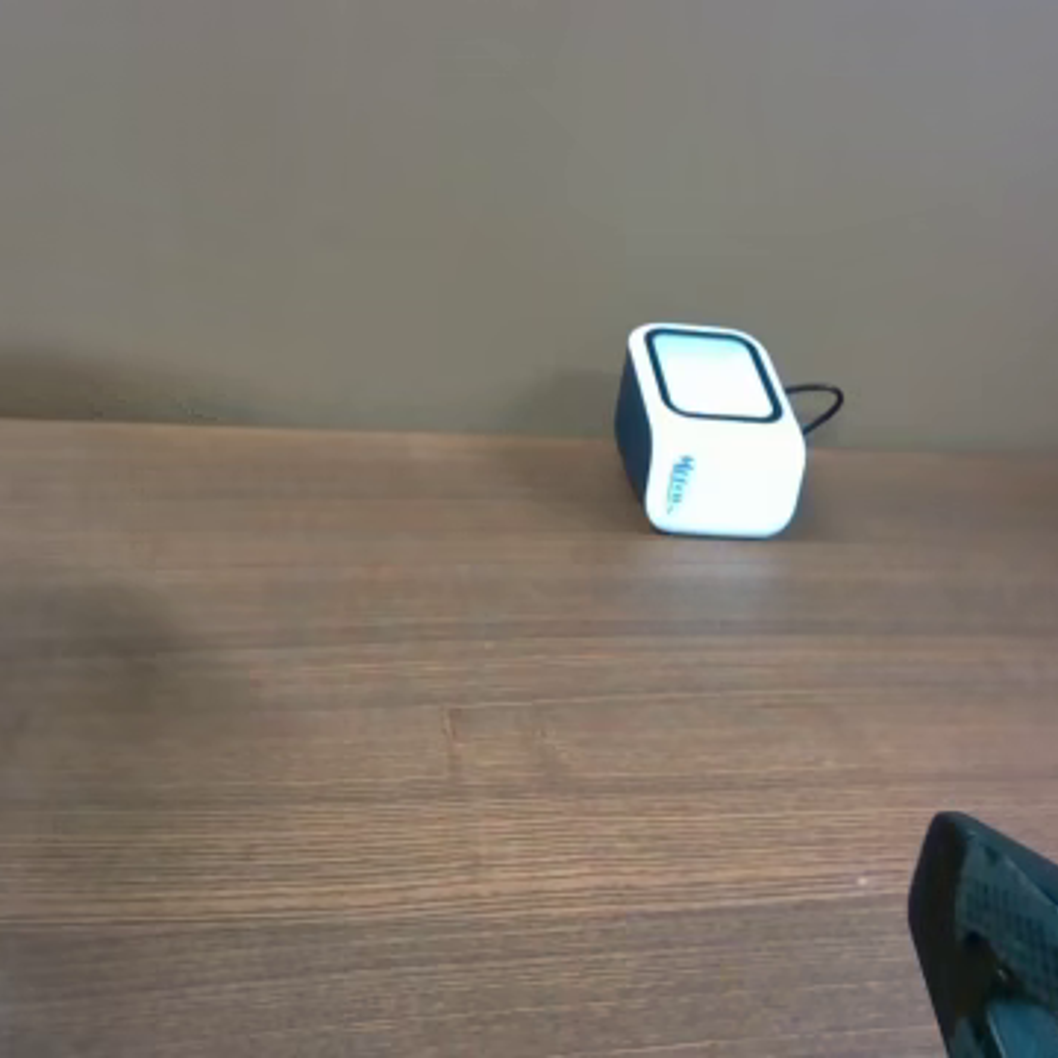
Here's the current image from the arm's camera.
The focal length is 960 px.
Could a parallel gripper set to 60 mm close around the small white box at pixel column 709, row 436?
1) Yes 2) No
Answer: 2
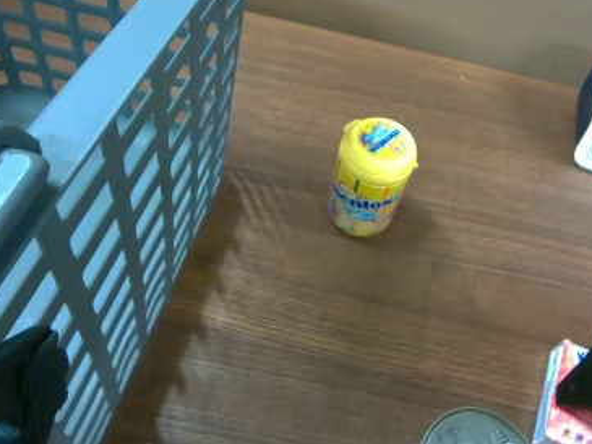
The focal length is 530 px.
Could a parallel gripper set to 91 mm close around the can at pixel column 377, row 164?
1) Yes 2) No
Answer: 1
